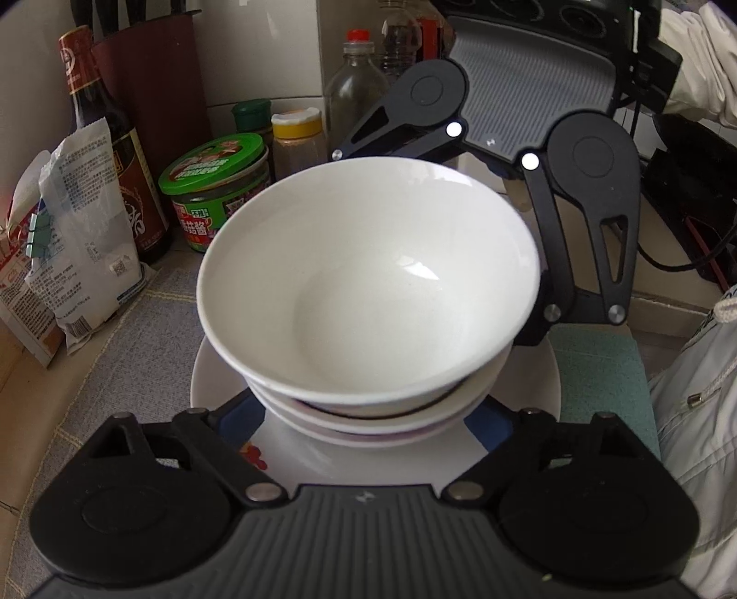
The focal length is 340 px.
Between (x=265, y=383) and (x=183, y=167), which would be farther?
(x=183, y=167)

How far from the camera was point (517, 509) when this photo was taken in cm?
5.0

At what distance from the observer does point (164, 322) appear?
23.2cm

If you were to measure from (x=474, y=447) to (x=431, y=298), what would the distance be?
0.08 metres

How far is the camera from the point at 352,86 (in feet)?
0.88

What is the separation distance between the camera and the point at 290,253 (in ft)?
0.44

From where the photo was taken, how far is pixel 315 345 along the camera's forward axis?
12.6cm

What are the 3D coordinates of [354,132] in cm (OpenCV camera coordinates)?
(-0.5, -9.4, 16.6)

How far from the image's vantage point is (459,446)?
151 millimetres

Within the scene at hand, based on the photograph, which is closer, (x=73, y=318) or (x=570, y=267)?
(x=570, y=267)

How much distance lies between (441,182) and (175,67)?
311mm

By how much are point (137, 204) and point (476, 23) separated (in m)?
0.29

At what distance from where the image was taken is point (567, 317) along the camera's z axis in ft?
0.40

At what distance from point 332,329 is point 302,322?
12mm

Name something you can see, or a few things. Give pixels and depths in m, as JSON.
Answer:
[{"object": "plate", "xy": [221, 382], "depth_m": 0.154}]

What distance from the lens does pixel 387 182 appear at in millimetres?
136

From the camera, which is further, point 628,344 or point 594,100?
point 628,344

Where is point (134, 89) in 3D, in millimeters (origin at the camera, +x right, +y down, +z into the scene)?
(-210, -201, 211)
